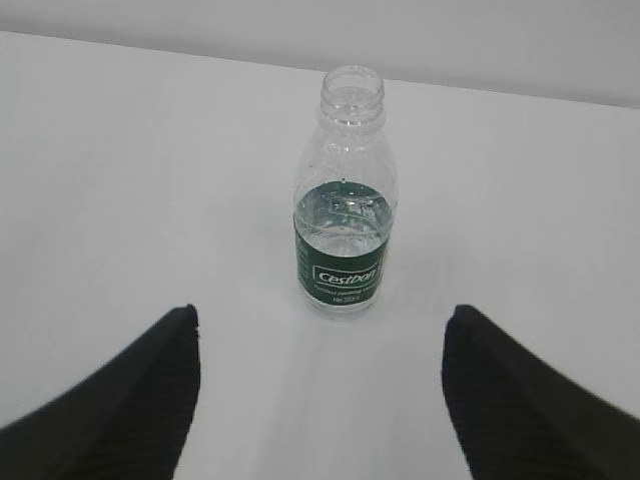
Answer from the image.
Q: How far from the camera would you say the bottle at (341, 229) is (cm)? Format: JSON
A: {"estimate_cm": 26.9}
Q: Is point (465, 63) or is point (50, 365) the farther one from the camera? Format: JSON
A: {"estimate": "point (465, 63)"}
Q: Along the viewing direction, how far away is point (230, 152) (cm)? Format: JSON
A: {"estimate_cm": 45.8}
